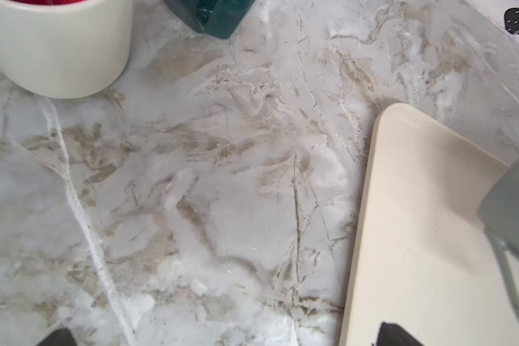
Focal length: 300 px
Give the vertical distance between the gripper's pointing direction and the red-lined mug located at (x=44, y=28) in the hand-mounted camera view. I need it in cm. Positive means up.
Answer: 8.0
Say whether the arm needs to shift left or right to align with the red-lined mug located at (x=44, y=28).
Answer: left
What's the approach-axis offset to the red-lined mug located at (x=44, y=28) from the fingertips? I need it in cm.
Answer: 7.7
